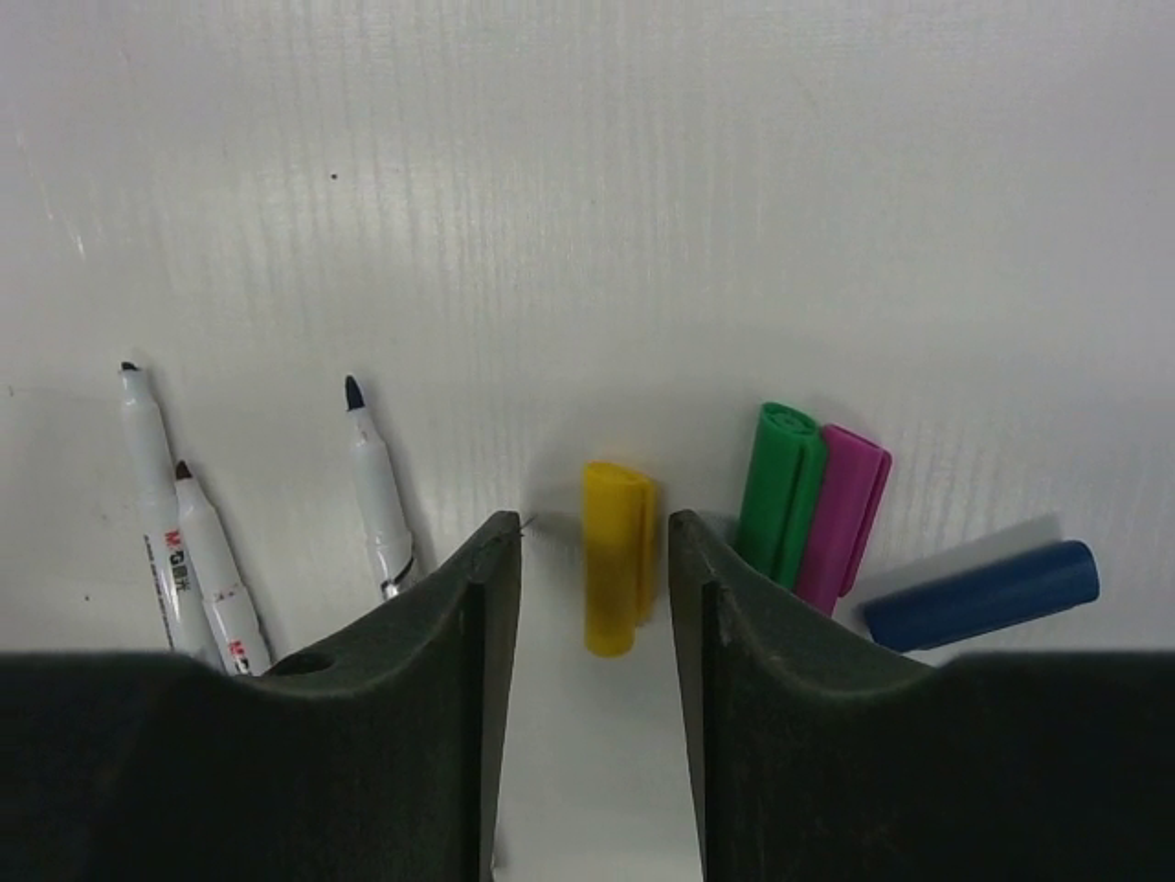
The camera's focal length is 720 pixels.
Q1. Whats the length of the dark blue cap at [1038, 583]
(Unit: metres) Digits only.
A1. 0.041

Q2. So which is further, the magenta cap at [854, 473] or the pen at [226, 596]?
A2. pen

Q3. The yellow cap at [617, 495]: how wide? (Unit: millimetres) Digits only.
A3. 14

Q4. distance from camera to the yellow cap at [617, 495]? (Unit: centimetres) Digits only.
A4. 14.3

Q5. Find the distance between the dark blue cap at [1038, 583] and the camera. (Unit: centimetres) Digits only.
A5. 13.3

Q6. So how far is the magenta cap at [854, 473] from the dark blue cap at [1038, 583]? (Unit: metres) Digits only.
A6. 0.041

